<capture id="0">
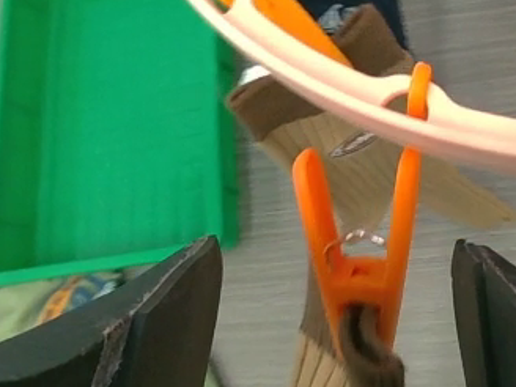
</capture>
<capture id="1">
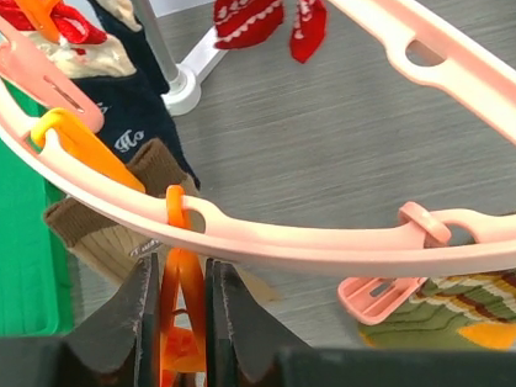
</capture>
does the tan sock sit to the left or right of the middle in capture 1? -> left
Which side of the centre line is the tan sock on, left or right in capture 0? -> right
